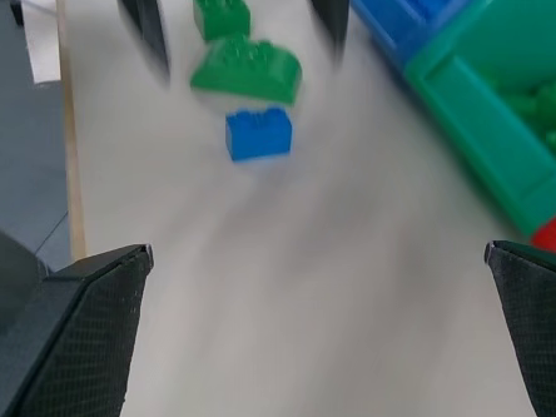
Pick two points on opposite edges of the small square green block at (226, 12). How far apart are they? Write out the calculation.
Physical size ≈ 3.6 cm
Edge pixels: (194, 16), (249, 10)
Apparent size = √((249 - 194)² + (16 - 10)²) = 55 px
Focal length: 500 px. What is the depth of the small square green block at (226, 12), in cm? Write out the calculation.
Depth = focal length × physical size / apparent size = 500 × 3.6 / 55 = 32.7 cm
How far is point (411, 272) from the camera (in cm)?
22.2
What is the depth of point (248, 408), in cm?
17.9
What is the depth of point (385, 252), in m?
0.228
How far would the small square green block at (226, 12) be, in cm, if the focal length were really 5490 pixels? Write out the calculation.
Depth = focal length × physical size / apparent size = 5490 × 3.6 / 55 = 359.3 cm
